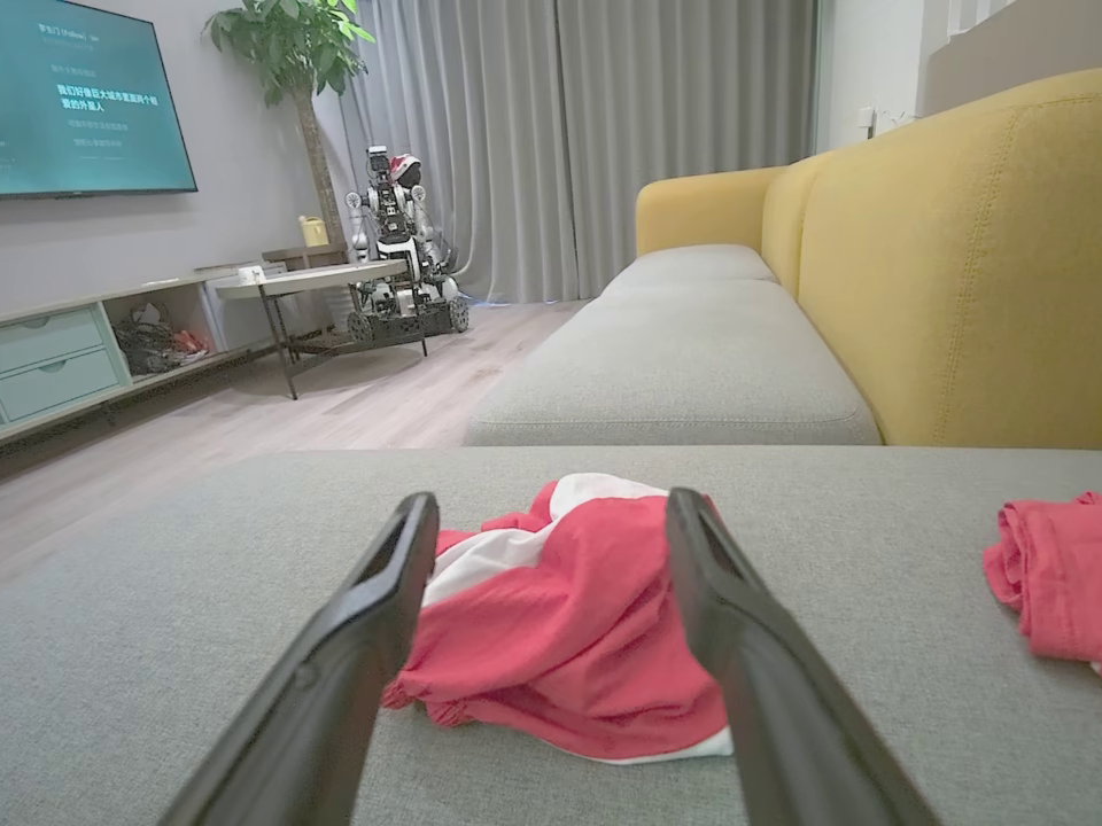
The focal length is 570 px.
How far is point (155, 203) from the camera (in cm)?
262.0
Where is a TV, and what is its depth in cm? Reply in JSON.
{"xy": [8, 90], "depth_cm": 196.8}
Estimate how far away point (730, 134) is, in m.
3.421
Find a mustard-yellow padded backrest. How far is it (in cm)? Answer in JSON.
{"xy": [1039, 288], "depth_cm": 51.8}
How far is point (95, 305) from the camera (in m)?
2.051
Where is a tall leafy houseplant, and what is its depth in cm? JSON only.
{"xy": [294, 36], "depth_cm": 308.0}
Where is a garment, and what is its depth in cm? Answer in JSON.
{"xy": [549, 657], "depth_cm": 24.2}
